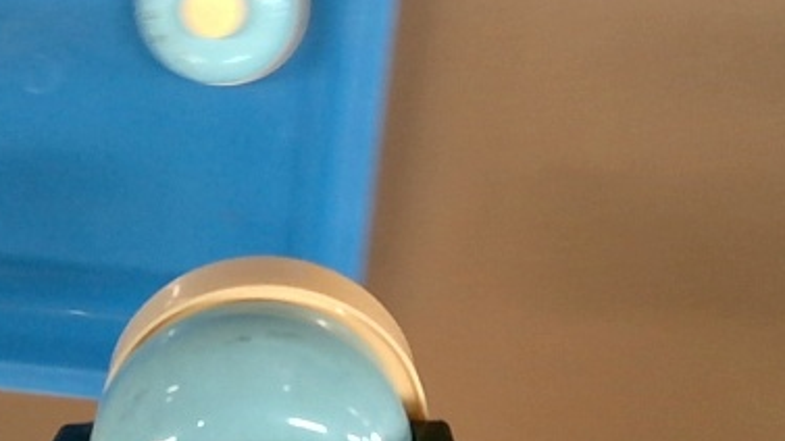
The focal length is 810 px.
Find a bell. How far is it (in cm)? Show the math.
Pixel: (221, 1)
Edge pixels: (136, 1), (309, 1)
Span in pixels = 309 - 136 = 173 px
Physical span ≈ 6.2 cm
Depth = focal length × physical span / span in pixels = 810 × 6.2 / 173 = 29.0 cm
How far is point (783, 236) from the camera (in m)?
0.34
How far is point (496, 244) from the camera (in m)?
0.35
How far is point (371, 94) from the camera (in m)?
0.30
